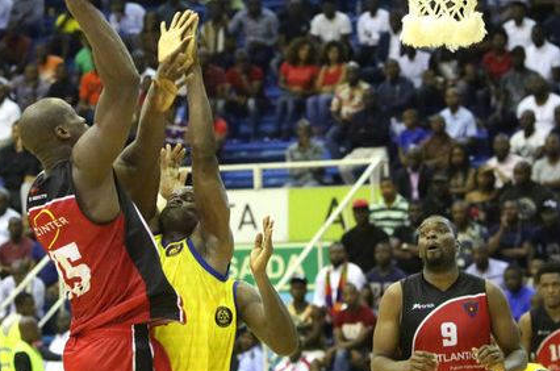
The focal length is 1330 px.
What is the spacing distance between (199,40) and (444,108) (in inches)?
163

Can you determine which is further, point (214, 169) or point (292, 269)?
point (292, 269)

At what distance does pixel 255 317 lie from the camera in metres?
6.78

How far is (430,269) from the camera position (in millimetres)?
7805

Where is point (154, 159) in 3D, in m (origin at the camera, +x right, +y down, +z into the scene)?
(-0.53, -0.11, 5.58)

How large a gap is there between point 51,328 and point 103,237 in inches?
399

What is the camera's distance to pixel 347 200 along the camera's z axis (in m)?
14.5

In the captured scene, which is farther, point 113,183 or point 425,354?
point 425,354

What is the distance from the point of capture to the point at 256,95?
17.4 m

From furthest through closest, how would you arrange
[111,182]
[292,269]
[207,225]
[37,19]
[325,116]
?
[37,19] > [325,116] > [292,269] > [207,225] > [111,182]

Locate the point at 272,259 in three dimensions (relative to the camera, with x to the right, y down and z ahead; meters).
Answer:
(-0.08, 0.84, 14.99)

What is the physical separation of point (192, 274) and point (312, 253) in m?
8.59

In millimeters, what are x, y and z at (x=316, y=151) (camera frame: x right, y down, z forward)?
(428, -397, 15793)

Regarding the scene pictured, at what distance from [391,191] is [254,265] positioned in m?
7.78

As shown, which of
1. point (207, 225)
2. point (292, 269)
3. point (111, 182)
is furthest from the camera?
point (292, 269)

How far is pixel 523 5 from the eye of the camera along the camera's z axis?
53.4 ft

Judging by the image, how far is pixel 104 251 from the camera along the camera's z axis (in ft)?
17.2

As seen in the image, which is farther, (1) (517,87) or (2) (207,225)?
(1) (517,87)

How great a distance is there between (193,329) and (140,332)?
79 cm

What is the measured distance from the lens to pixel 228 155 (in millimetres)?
17281

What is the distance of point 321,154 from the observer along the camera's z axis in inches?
623

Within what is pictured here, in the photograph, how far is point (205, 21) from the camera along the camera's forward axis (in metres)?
19.0

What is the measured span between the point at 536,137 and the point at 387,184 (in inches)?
72.7
